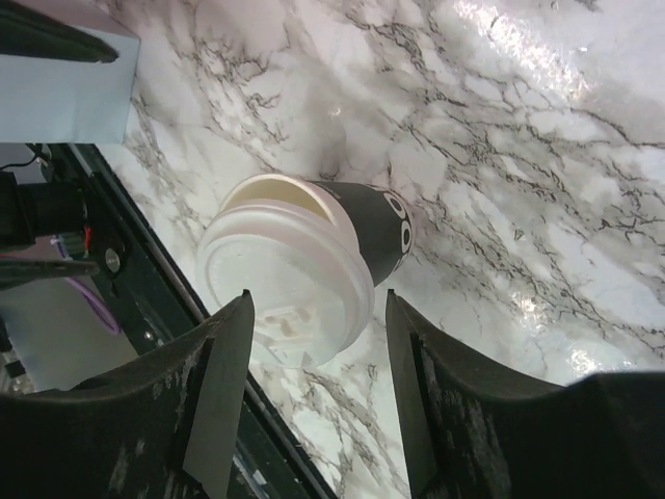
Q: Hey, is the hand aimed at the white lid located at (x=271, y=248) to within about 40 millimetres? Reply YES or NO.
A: YES
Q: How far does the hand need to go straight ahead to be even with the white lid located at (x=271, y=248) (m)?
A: Approximately 0.030 metres
